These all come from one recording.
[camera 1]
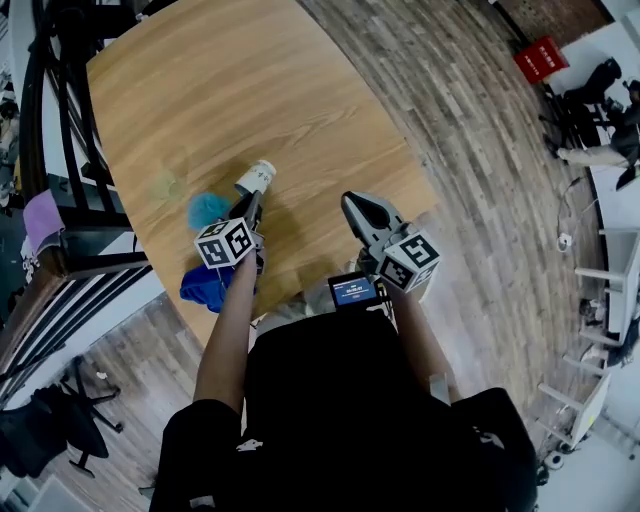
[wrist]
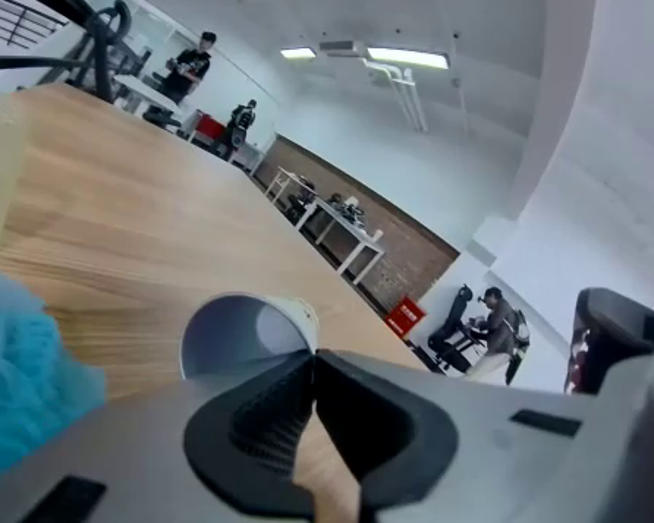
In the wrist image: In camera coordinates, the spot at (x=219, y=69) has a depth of 3.67 m.
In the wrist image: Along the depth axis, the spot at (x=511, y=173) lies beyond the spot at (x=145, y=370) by 2.45 m.
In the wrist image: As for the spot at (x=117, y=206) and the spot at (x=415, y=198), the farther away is the spot at (x=415, y=198).
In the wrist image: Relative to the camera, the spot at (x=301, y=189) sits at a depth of 4.40 m.
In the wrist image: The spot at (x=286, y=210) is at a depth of 4.42 m.
